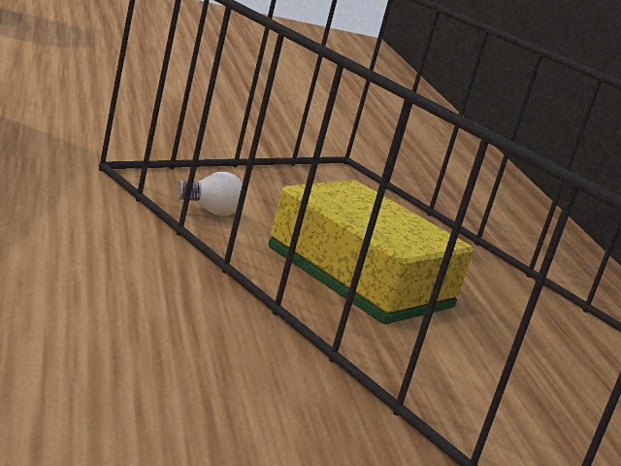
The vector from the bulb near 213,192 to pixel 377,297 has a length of 12.7 cm.
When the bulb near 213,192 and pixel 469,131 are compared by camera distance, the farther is the bulb near 213,192.
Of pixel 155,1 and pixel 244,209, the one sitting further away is pixel 155,1.
